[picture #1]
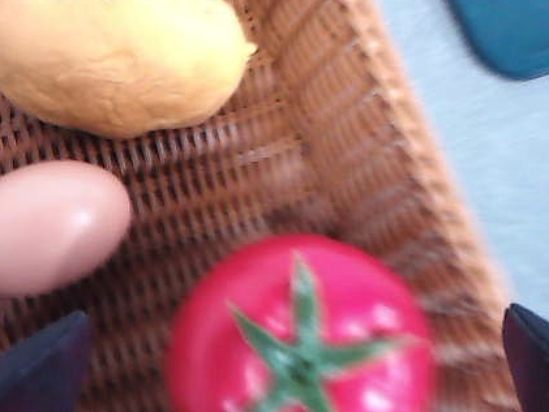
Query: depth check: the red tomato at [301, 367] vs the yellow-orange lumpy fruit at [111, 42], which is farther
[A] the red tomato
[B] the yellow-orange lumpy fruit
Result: [B]
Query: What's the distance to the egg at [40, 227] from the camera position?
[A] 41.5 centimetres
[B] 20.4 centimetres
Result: [B]
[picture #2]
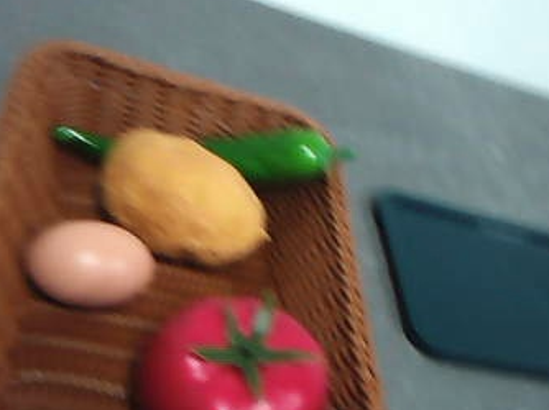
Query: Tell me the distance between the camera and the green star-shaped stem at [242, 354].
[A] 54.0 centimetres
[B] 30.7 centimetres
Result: [B]
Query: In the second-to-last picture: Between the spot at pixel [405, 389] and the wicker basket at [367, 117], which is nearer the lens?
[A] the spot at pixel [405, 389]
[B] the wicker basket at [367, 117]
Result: [A]
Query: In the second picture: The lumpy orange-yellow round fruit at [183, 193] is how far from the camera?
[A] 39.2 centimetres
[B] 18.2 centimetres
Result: [A]
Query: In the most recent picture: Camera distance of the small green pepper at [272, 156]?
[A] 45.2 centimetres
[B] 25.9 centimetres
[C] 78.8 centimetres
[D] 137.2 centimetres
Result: [A]
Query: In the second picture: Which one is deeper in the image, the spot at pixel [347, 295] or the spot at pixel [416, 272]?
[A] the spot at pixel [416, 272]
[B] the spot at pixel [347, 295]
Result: [A]
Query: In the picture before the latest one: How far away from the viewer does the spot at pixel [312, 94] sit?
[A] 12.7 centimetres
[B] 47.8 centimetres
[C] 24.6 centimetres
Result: [C]
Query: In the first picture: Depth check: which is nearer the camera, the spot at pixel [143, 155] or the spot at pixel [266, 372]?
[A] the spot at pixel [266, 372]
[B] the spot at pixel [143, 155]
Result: [A]
